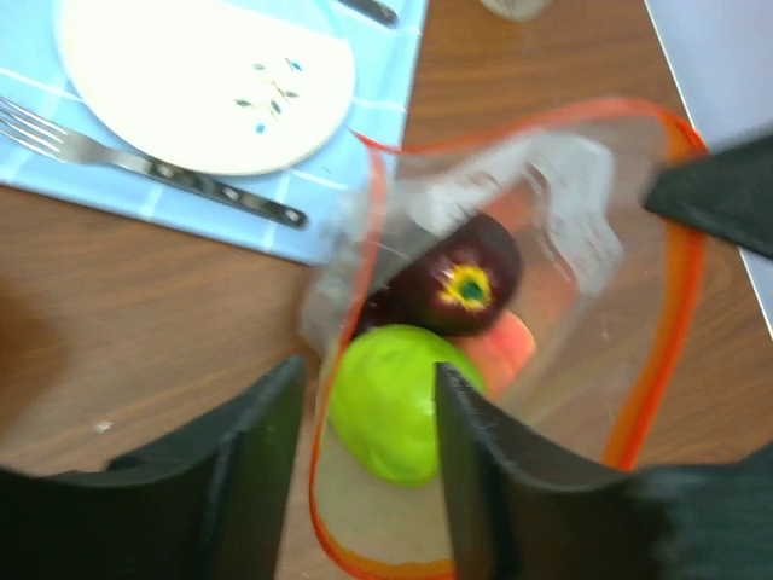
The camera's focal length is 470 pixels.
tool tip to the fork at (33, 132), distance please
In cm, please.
31.3
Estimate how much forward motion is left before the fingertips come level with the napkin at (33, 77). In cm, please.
24.3
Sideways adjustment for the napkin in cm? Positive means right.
-23.7
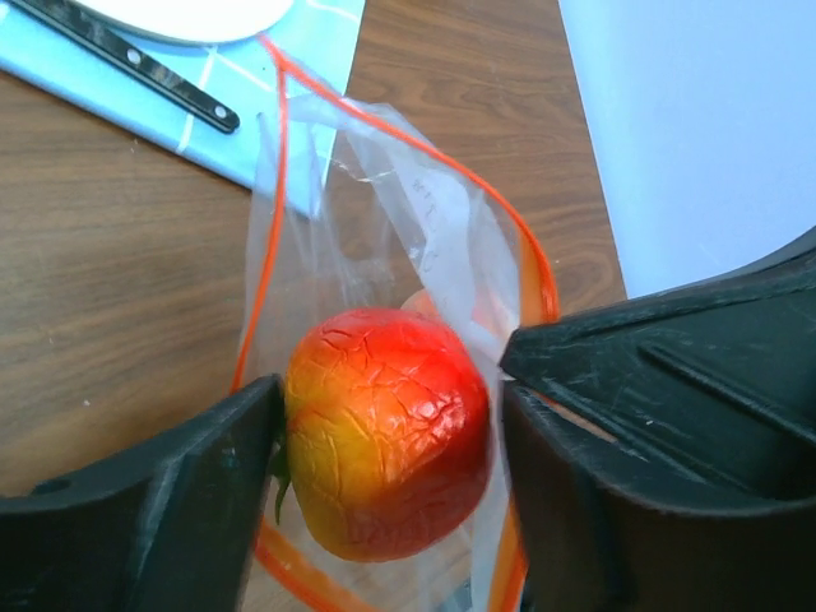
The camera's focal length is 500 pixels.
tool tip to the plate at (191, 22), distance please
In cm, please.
24.3
